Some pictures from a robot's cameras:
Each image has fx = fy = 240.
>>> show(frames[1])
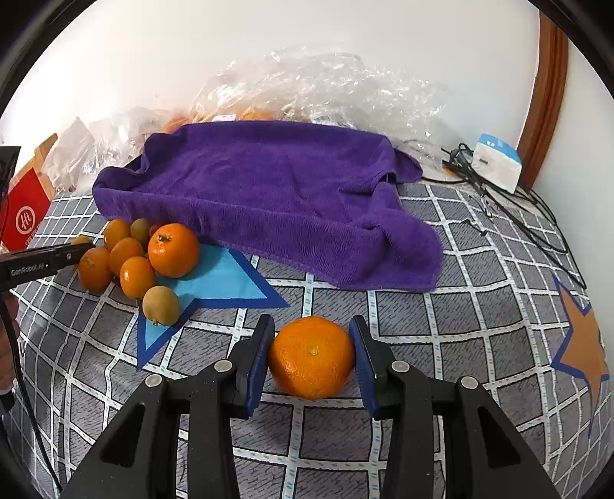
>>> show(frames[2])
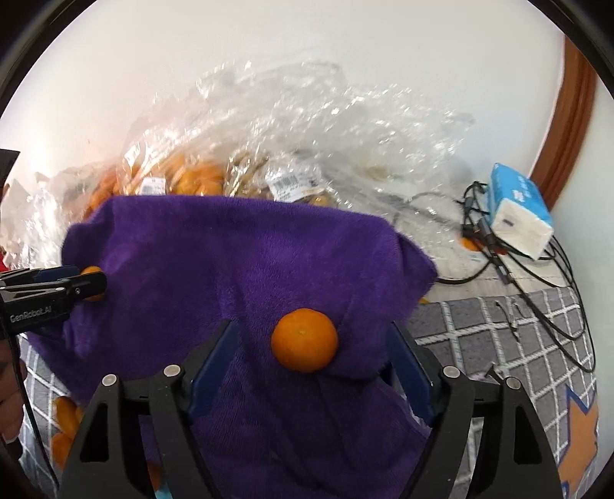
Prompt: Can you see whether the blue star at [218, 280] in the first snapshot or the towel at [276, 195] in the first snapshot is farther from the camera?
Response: The towel

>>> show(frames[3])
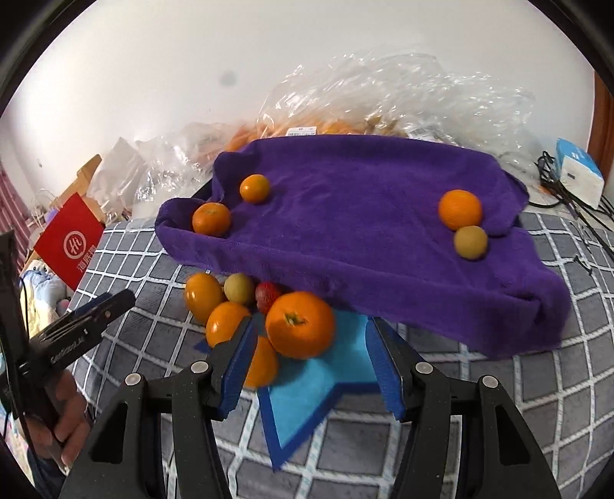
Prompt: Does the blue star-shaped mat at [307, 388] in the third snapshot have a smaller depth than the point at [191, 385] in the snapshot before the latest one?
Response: Nope

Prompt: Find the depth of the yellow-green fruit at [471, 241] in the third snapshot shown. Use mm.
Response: Roughly 146 mm

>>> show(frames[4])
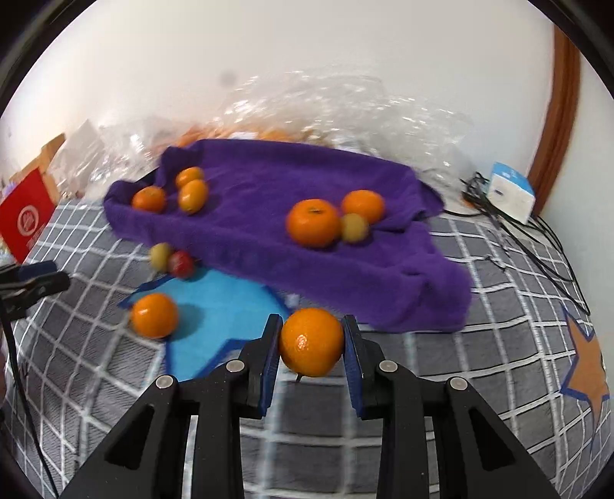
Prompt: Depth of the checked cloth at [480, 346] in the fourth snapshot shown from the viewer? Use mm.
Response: Roughly 141 mm

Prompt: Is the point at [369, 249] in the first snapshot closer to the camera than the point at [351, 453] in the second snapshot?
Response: Nope

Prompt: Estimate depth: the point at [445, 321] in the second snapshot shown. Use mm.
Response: Roughly 164 mm

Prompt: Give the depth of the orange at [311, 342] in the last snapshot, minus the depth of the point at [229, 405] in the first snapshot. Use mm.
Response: 33 mm

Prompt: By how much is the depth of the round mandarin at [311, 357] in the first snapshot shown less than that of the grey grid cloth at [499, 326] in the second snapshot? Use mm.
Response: 67 mm

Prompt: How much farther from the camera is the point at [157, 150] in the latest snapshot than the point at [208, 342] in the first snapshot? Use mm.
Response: 165 mm

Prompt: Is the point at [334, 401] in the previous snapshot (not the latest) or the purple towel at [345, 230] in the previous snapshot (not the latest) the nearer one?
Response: The point at [334, 401] in the previous snapshot (not the latest)

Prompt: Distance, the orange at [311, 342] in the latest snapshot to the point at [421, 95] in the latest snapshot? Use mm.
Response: Roughly 470 mm

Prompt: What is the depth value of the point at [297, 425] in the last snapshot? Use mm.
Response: Roughly 109 mm

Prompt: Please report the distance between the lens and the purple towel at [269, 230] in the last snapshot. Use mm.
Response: Roughly 216 mm

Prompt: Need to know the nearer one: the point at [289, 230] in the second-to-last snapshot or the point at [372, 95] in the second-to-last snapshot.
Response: The point at [289, 230] in the second-to-last snapshot

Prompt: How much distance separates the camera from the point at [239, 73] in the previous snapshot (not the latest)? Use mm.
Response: Roughly 339 mm

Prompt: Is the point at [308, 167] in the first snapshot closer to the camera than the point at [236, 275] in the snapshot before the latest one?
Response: Nope

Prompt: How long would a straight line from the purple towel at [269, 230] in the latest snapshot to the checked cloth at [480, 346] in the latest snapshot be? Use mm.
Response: Roughly 209 mm

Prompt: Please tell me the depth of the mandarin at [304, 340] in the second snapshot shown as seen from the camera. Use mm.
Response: Roughly 129 mm

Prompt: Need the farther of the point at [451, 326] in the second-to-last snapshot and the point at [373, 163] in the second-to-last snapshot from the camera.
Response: The point at [373, 163] in the second-to-last snapshot

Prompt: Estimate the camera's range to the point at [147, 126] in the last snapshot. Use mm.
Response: Roughly 303 mm

